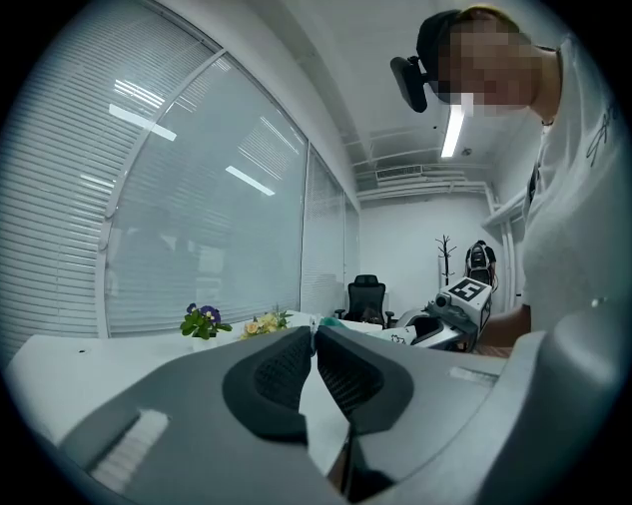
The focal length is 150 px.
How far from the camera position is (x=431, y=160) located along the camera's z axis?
91.92 inches

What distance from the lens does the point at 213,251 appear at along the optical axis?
57.1 centimetres

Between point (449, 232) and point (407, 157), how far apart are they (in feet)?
5.690

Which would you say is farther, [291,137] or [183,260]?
[291,137]

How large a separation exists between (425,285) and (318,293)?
2403 mm

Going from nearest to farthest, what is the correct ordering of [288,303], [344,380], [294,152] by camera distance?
[344,380] → [288,303] → [294,152]

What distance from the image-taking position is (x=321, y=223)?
150.5cm

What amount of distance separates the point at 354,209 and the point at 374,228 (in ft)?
2.168

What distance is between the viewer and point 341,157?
227.3 cm

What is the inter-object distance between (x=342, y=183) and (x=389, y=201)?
1.534 metres

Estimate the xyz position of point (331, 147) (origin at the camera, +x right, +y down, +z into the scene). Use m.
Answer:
(0.228, -1.504, 1.884)

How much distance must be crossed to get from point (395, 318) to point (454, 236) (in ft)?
6.789

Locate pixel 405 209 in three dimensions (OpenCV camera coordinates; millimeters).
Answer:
(1947, -943, 2917)

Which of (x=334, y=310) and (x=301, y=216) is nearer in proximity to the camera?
(x=301, y=216)

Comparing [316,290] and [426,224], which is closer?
[316,290]

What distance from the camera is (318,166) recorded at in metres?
1.534

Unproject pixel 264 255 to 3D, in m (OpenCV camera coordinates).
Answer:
(-0.296, 0.020, 0.832)

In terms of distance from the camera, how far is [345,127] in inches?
83.25

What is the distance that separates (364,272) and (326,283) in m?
1.741

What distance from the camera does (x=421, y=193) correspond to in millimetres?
2535

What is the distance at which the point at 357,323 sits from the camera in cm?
73.4

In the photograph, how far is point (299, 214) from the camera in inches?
45.59

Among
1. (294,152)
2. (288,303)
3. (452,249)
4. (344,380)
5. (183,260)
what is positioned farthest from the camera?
(452,249)
